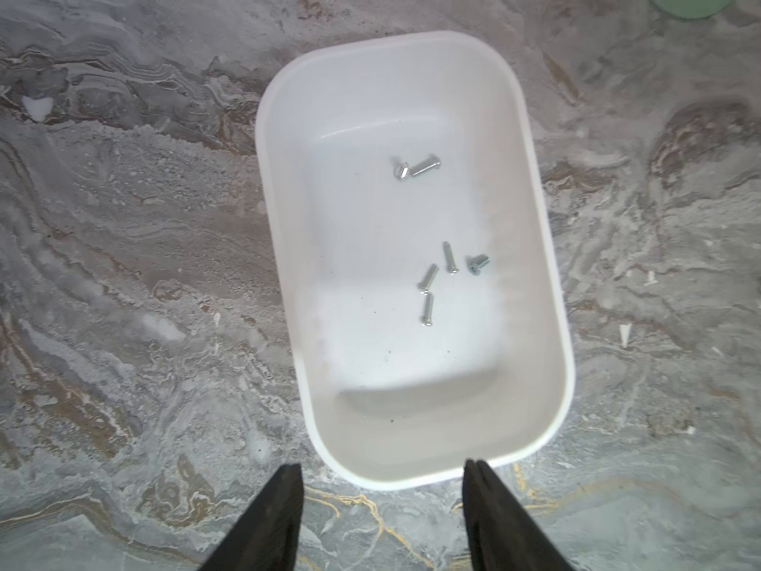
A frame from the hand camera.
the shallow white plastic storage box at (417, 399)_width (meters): 0.16
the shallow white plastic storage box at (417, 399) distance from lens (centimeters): 24
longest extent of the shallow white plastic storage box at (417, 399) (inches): 9
